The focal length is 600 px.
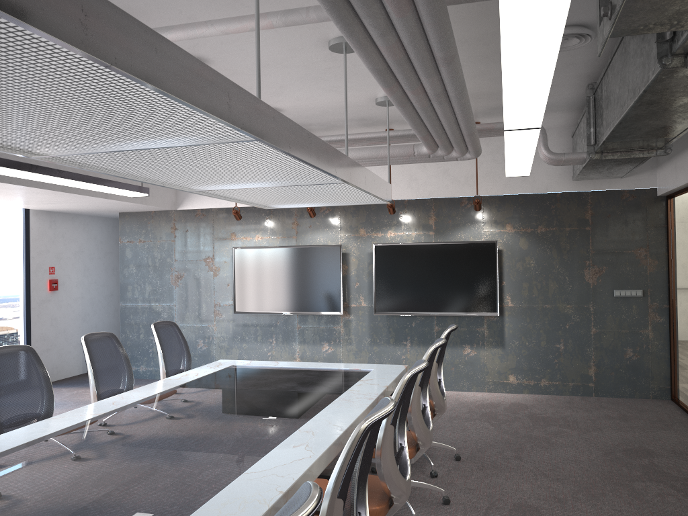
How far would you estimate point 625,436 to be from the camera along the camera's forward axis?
18.6 feet

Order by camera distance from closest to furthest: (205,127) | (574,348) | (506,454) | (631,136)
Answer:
(205,127) → (631,136) → (506,454) → (574,348)

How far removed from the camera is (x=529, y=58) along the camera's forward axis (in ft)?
7.35

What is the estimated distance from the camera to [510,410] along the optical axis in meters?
6.76

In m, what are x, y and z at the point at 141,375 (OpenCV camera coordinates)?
(-3.07, 1.79, 9.04)

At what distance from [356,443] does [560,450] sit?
3899 mm

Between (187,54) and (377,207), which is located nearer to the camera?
(187,54)

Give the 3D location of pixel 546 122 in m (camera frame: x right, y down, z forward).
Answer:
(2.44, -1.63, 7.18)

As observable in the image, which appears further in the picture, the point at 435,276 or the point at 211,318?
the point at 211,318

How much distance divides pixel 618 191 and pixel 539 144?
1653 millimetres

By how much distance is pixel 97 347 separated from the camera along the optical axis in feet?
15.5

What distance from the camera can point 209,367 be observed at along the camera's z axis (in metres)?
5.50

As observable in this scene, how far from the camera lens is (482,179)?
7.71 m

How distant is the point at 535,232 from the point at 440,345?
13.5ft

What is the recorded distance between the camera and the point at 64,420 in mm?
3687

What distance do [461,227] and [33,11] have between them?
6695mm

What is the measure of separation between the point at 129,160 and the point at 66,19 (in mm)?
1956

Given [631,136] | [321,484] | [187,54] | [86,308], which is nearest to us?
[187,54]

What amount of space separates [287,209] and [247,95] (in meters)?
5.71

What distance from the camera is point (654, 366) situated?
716 centimetres

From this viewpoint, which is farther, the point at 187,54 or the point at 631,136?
the point at 631,136

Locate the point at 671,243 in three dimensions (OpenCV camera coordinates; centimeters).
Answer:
(388, -17, 705)

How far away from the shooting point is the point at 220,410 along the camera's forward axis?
12.7ft
